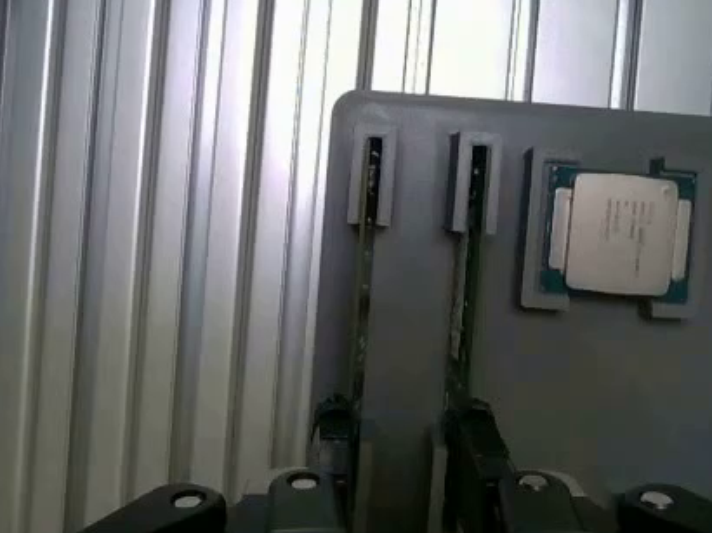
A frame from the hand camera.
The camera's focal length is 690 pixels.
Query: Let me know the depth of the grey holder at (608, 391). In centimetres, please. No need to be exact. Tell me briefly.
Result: Roughly 26 centimetres from the viewpoint.
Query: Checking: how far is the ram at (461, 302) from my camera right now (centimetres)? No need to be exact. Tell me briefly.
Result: It's roughly 24 centimetres from the lens.
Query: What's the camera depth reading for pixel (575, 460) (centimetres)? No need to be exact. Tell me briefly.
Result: 26 centimetres from the camera.
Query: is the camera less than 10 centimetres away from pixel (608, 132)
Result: no
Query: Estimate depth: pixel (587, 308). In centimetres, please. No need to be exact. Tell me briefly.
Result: 26 centimetres.
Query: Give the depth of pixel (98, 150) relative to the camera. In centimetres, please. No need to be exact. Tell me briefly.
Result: Around 26 centimetres.
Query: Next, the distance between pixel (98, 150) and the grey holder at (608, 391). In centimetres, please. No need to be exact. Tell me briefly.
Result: Around 22 centimetres.
